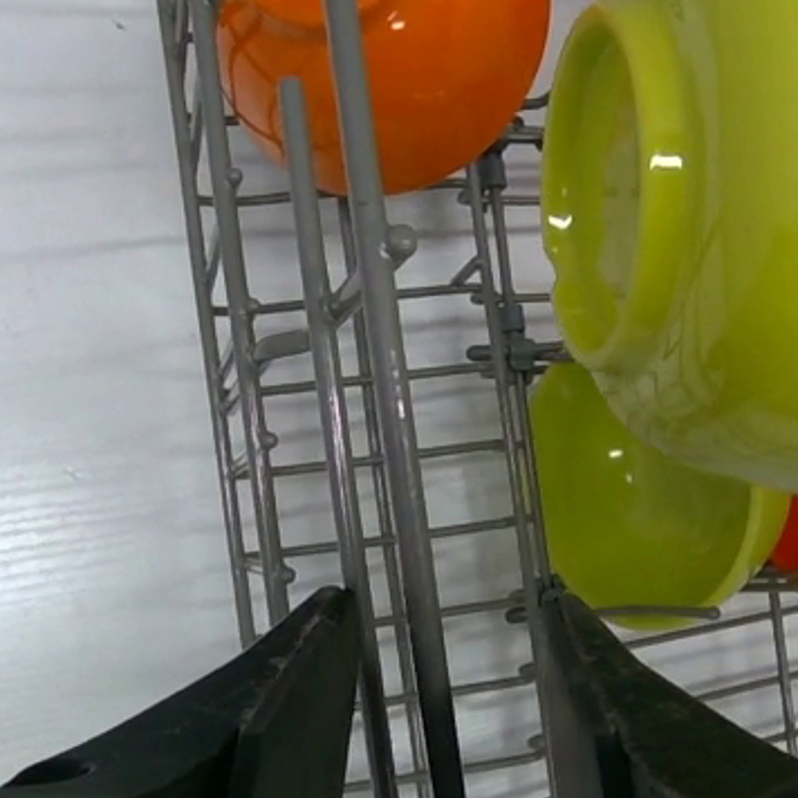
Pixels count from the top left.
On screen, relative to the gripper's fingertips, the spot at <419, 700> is lower.
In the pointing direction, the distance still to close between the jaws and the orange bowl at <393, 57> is 17.9 centimeters.
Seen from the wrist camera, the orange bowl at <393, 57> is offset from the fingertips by 2.1 centimeters left.
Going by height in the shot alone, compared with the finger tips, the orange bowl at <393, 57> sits higher.
